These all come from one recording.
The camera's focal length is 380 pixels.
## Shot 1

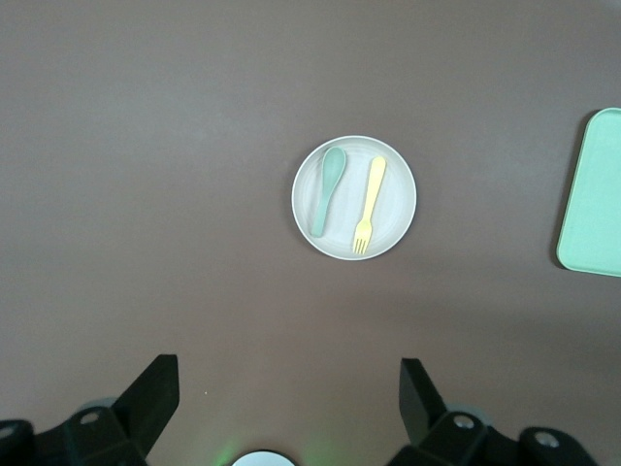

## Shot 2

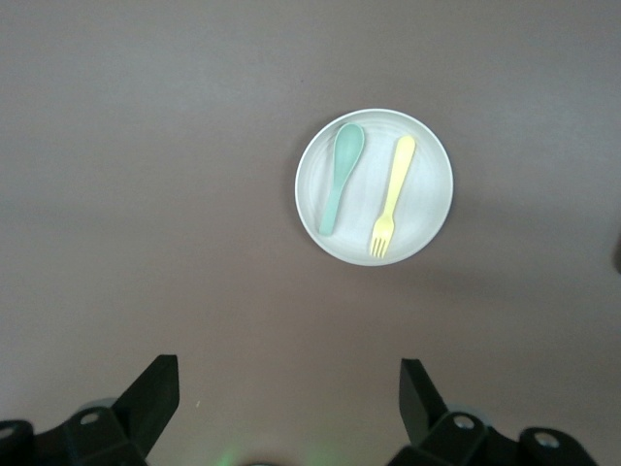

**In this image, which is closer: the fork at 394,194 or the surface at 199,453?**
The fork at 394,194.

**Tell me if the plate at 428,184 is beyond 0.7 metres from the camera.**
Nope.

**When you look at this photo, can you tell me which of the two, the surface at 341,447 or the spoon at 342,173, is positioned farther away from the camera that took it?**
The surface at 341,447.

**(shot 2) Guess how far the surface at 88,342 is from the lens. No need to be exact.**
Around 0.58 metres.

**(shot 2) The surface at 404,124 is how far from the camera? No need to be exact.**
Around 0.48 metres.

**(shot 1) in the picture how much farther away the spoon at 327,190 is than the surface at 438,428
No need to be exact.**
Around 0.51 metres.

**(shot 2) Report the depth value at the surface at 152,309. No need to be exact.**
Around 0.57 metres.

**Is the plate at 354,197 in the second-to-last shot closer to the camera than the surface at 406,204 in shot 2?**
Nope.

